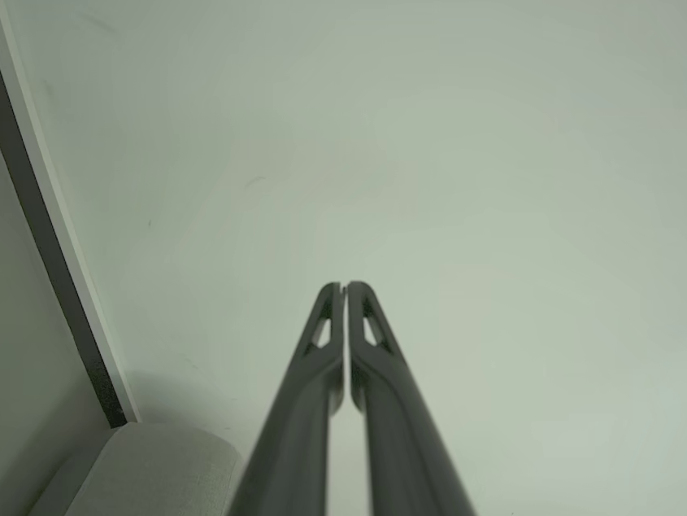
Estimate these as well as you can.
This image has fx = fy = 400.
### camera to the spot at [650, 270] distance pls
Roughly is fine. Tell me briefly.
The spot at [650, 270] is at a depth of 65 cm.

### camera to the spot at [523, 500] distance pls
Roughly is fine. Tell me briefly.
The spot at [523, 500] is at a depth of 97 cm.

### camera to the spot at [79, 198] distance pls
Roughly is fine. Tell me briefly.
The spot at [79, 198] is at a depth of 60 cm.

